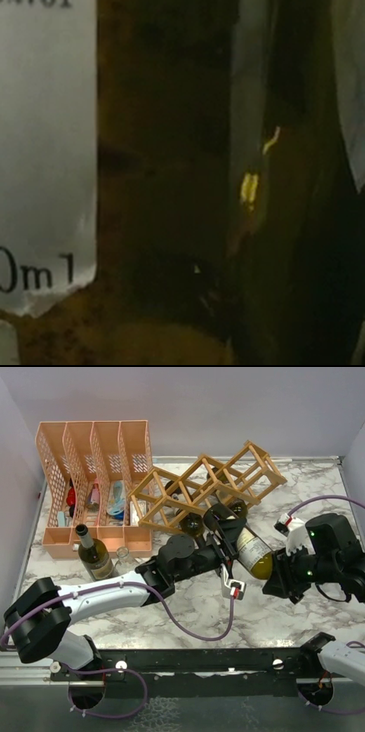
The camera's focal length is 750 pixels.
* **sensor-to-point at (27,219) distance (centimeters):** 6
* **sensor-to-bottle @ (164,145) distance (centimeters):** 6
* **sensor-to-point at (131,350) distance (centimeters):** 7
